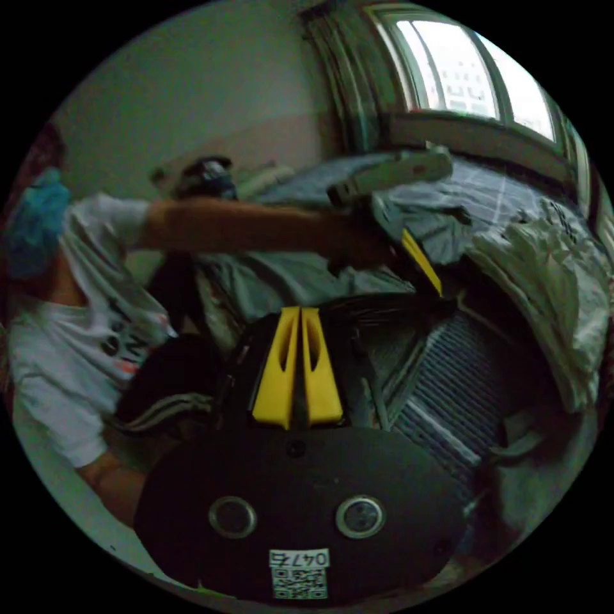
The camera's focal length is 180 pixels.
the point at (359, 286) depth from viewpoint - 433mm
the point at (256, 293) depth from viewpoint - 533mm
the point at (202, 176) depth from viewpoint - 1042mm
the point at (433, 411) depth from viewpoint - 227mm
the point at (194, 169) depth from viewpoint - 1015mm
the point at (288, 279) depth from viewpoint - 520mm
